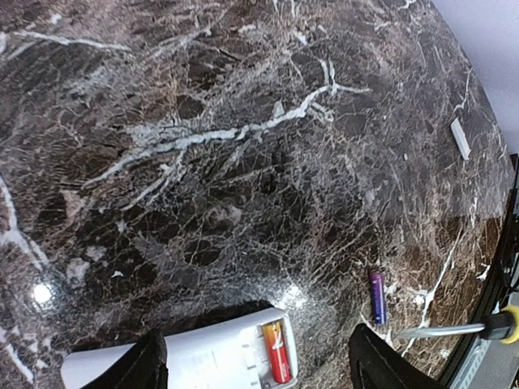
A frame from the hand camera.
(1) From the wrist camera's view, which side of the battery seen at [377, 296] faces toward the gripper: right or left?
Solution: left
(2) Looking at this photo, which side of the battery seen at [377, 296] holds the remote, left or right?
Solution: left
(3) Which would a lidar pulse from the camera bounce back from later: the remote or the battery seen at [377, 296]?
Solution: the battery
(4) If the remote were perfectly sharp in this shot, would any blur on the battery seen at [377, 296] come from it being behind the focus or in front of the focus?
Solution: behind the focus
